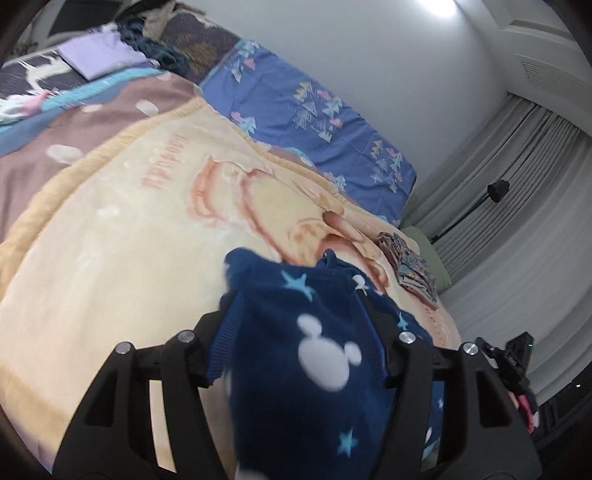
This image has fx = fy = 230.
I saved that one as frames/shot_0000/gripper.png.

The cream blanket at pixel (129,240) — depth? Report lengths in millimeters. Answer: 204 millimetres
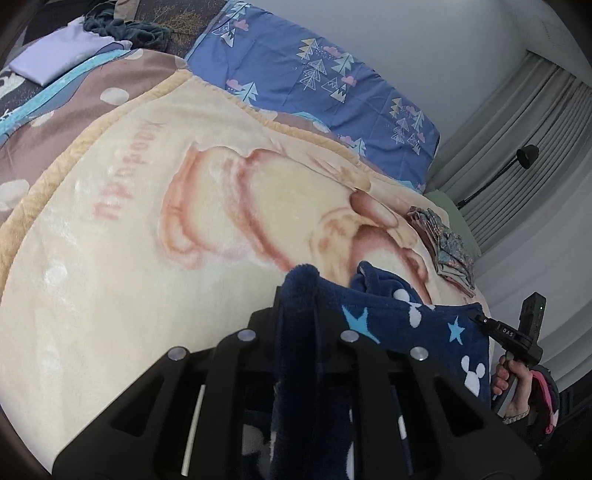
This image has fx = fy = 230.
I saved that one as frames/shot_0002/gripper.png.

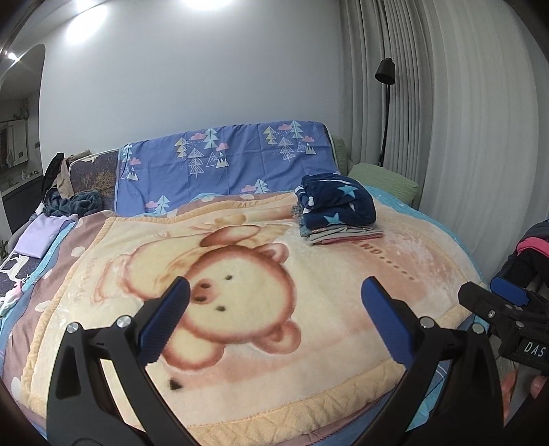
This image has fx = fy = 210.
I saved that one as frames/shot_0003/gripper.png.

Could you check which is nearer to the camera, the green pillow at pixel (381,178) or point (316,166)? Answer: the green pillow at pixel (381,178)
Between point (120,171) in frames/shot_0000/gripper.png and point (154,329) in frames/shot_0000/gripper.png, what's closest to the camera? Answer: point (154,329) in frames/shot_0000/gripper.png
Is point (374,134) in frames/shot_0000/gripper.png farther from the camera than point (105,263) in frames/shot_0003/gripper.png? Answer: yes
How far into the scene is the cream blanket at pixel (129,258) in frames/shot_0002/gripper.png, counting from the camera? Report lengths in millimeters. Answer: 161 millimetres
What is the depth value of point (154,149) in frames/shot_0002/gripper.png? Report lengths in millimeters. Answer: 254 millimetres
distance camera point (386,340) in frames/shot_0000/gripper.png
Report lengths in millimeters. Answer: 76 millimetres
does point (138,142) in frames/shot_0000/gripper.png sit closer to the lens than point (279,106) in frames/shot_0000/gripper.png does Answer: yes
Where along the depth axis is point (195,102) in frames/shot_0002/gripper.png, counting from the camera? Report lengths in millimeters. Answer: 418 millimetres
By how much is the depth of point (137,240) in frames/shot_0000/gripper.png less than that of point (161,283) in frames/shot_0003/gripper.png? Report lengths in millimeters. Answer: 199 millimetres
